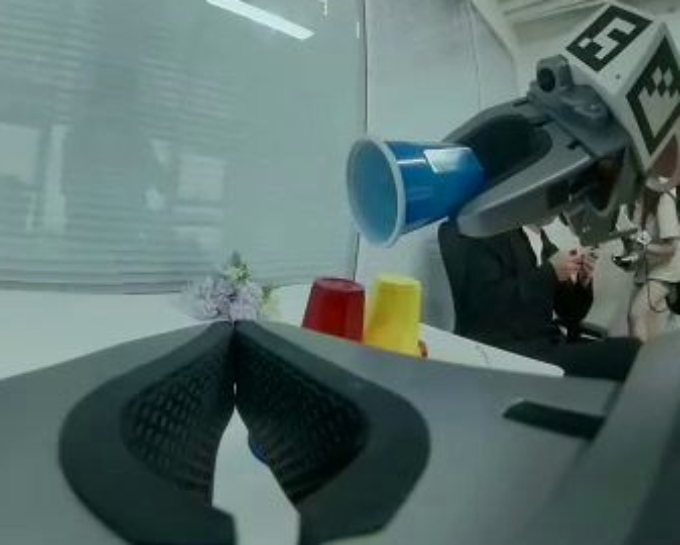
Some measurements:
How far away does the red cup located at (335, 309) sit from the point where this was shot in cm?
Approx. 27.6 cm.
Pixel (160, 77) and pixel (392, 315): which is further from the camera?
Pixel (160, 77).
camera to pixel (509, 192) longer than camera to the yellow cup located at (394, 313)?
No.
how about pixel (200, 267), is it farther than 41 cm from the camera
Yes.
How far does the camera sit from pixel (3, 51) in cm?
Approx. 20.7 cm.
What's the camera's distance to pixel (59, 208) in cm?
Approx. 38.3 cm.
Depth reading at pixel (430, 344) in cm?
Approx. 58.9 cm.
